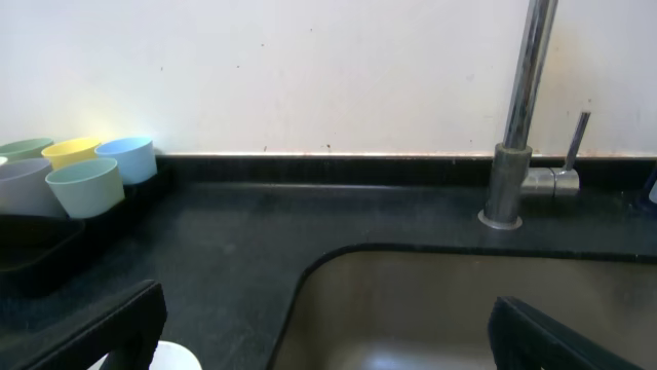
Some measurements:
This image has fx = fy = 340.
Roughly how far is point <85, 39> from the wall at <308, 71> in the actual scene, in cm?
33.1cm.

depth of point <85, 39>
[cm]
48.3cm.

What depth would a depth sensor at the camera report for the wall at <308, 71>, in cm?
45.3cm.

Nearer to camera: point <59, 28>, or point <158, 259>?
Point <158, 259>.

